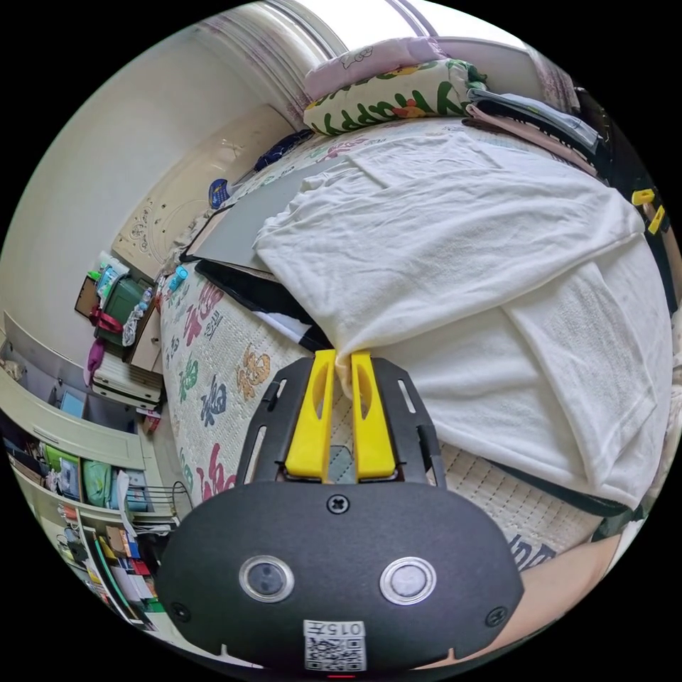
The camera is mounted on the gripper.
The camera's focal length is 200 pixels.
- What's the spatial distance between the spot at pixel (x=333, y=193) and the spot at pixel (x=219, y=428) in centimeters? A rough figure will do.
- 79 centimetres
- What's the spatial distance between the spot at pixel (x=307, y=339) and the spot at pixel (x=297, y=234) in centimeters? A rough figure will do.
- 35 centimetres
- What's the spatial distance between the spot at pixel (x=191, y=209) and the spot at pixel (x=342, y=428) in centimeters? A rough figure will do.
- 365 centimetres
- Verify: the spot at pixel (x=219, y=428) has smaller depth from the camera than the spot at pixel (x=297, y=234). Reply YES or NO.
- YES
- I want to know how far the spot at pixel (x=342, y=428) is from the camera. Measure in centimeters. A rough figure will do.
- 31 centimetres
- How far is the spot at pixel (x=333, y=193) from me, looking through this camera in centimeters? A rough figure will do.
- 56 centimetres
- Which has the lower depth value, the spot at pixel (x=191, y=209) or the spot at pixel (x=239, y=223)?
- the spot at pixel (x=239, y=223)
